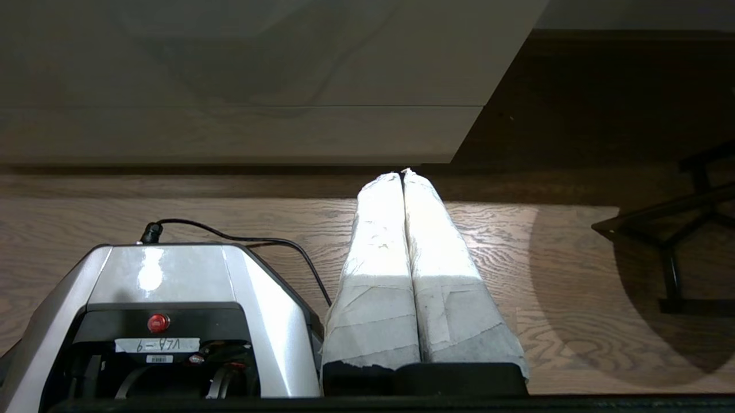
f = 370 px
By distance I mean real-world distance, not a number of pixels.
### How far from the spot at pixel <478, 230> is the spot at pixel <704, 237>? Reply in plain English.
I get 53.4 cm.

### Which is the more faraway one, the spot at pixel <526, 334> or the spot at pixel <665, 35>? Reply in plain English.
the spot at pixel <665, 35>

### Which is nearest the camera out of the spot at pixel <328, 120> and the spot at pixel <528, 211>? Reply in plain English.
the spot at pixel <328, 120>

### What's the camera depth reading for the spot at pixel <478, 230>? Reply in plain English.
Somewhere near 85.3 cm.

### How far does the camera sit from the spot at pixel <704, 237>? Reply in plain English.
The spot at pixel <704, 237> sits about 86.1 cm away.

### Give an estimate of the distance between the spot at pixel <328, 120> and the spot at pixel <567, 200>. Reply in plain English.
Somewhere around 59.7 cm.

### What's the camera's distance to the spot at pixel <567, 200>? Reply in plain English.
86.9 cm.

